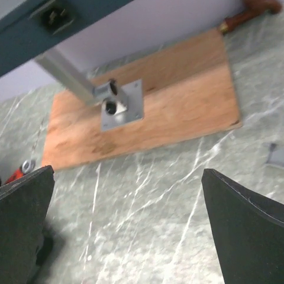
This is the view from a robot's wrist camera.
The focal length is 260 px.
i need the depth for point [235, 268]
Answer in mm. No need to be exact. Leave out the unit.
Answer:
100
What's the length of the vector from point [244, 183] to point [279, 116] in mm? No need to be exact. Leave out the unit.
Answer:
115
Estimate the camera's range to point [279, 116]. Answer in mm. No need to be exact. Leave out the unit.
Answer:
384
